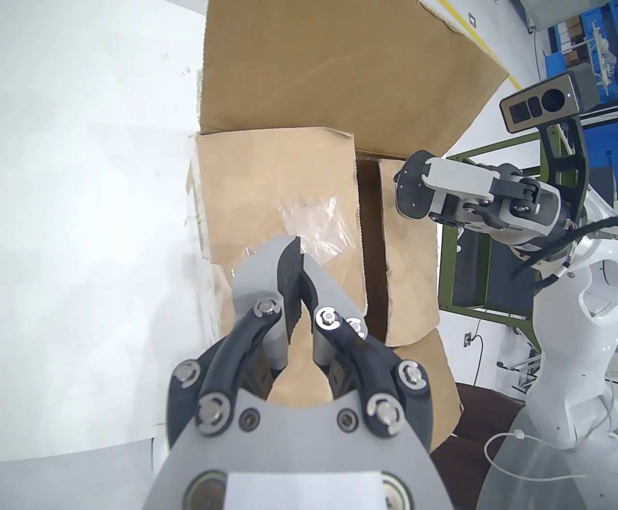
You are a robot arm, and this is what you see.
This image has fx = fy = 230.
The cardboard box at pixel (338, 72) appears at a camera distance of 16.8 centimetres.
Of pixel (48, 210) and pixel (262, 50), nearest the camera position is pixel (262, 50).
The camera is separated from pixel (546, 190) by 16.3 centimetres.
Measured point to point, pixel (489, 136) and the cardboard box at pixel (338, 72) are 261.7 centimetres apart.
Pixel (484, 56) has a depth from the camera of 19.3 centimetres.
